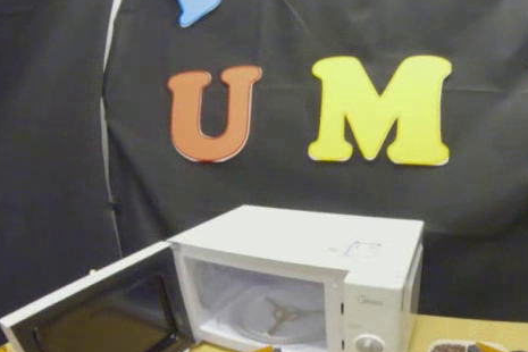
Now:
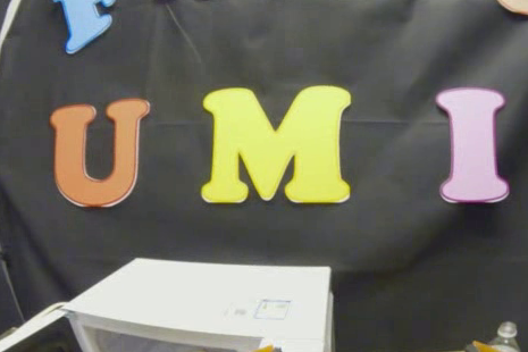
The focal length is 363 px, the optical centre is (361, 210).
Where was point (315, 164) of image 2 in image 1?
[416, 127]
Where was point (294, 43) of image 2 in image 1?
[396, 17]
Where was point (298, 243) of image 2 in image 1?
[398, 201]
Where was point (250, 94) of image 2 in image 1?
[356, 62]
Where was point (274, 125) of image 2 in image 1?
[378, 91]
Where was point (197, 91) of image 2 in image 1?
[306, 59]
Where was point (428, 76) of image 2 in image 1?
[525, 49]
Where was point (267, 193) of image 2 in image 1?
[370, 153]
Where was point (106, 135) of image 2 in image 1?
[220, 98]
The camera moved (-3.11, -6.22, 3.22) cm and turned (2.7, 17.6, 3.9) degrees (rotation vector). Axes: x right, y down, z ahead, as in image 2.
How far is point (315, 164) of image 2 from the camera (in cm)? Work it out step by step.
In image 1: (416, 127)
Lens distortion: too large to triangulate
Depth by eye ≈ 80.2 cm
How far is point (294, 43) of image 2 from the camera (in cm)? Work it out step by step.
In image 1: (396, 17)
Lens distortion: too large to triangulate
Depth by eye ≈ 74.4 cm
